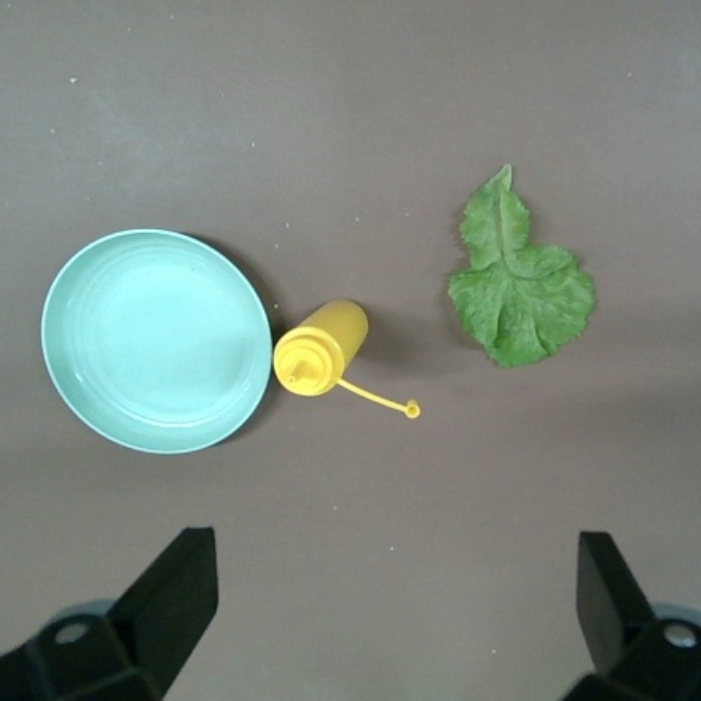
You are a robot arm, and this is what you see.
**Question:** For an arm entering from the right edge of the camera's view, which of the green lettuce leaf located at <523, 298> or the yellow squeeze bottle located at <314, 354> is first in line?
**Answer:** the green lettuce leaf

**Question:** After swapping the green lettuce leaf located at <523, 298> with the yellow squeeze bottle located at <314, 354>, is the yellow squeeze bottle located at <314, 354> on the left or right side of the green lettuce leaf located at <523, 298>, as seen by the camera?
**Answer:** right

